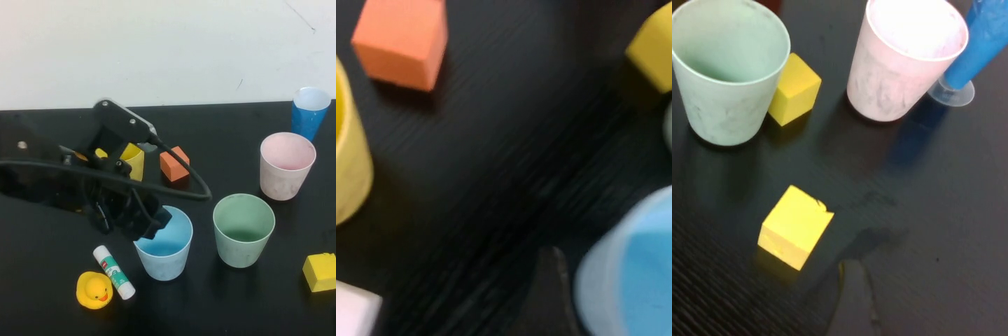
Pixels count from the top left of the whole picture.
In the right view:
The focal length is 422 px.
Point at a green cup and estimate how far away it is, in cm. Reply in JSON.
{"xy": [728, 70], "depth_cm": 35.0}
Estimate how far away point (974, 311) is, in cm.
31.3
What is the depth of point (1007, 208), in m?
0.36
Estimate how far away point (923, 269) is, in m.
0.32
